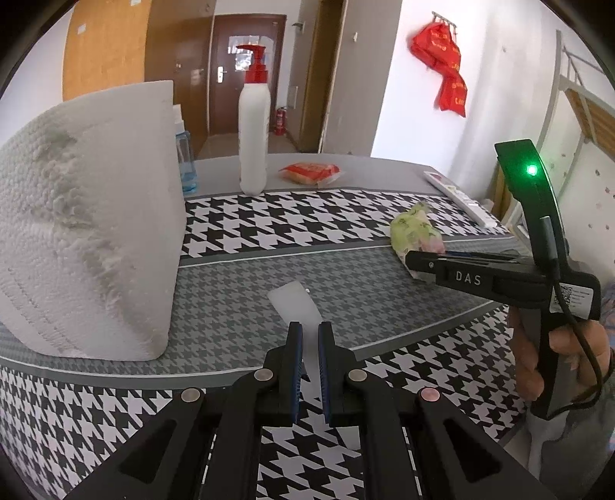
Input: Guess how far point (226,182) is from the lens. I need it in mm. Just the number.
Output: 321
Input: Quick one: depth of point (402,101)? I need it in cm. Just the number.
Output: 101.9
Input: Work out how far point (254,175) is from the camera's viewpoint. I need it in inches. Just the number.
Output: 10.9
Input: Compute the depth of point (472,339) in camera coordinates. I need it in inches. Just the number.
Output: 6.8
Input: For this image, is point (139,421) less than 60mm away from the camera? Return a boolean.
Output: False
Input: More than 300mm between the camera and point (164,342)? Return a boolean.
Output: False
